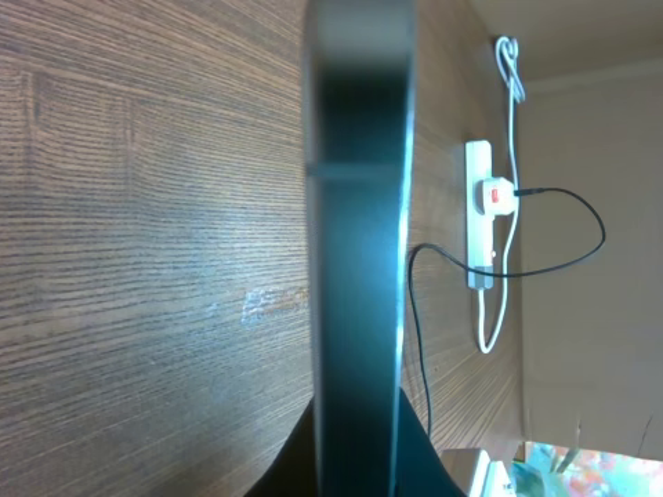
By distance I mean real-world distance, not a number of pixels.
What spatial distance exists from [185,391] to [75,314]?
0.211ft

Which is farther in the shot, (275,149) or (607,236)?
(607,236)

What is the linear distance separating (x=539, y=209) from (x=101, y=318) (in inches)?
35.65

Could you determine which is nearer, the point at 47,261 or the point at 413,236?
the point at 47,261

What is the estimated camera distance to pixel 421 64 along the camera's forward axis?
0.47 metres

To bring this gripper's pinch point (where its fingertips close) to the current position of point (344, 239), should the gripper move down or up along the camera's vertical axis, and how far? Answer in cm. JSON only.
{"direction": "up", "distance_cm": 3.5}

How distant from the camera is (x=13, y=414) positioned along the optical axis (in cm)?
15.5

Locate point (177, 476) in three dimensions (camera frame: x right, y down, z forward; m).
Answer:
(-0.070, 0.104, 0.208)

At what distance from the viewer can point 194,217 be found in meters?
0.22

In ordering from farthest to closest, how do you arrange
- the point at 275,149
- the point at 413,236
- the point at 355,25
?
the point at 413,236 → the point at 275,149 → the point at 355,25

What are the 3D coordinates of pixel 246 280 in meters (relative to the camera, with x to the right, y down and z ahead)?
(-0.046, 0.018, 0.248)

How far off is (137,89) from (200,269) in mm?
85

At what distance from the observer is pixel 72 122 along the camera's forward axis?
17.3 cm

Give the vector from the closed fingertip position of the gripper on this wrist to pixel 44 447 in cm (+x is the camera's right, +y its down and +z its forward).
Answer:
(-10.6, 3.6, 6.8)

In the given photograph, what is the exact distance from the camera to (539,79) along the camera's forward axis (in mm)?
888

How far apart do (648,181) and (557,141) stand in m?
0.18

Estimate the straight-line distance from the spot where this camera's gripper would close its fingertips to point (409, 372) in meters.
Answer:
0.35

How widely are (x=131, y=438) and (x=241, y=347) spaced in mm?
68

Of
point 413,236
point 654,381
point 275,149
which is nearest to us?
point 275,149

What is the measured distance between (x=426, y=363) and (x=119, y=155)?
0.37 metres

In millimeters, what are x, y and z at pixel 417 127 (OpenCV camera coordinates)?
(90, -125, 459)

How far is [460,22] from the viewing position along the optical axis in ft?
1.96

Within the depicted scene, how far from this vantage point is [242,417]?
0.24 m

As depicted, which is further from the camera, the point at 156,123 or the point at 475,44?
the point at 475,44

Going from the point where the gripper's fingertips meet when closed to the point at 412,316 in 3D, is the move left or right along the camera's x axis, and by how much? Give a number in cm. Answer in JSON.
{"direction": "right", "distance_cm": 7.4}

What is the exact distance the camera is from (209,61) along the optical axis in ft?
0.75

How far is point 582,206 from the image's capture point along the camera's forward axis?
864 mm
